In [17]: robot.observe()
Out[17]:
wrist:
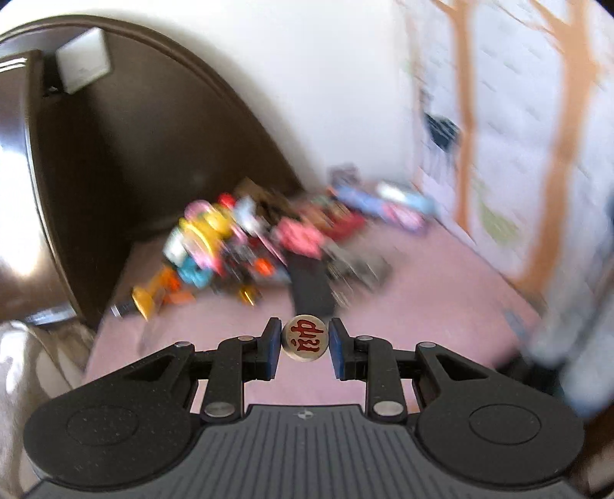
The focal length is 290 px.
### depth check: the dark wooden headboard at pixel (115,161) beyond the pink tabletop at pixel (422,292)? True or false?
true

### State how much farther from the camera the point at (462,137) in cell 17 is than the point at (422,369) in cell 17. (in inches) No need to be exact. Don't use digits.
seven inches

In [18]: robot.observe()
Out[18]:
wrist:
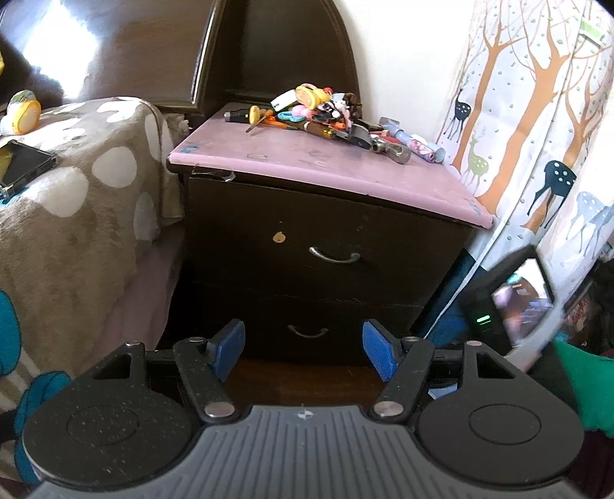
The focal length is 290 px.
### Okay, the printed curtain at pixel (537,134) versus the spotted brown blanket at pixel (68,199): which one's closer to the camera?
the spotted brown blanket

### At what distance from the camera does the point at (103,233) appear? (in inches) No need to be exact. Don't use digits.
ten inches

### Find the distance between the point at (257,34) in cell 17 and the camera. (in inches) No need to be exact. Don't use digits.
fourteen inches

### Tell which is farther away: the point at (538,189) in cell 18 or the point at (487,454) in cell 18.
the point at (538,189) in cell 18

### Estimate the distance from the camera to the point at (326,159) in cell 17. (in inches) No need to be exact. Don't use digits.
twenty inches

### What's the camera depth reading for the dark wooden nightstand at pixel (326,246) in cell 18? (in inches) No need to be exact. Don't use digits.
sixteen inches

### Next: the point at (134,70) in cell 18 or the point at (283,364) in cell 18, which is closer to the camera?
the point at (134,70) in cell 18

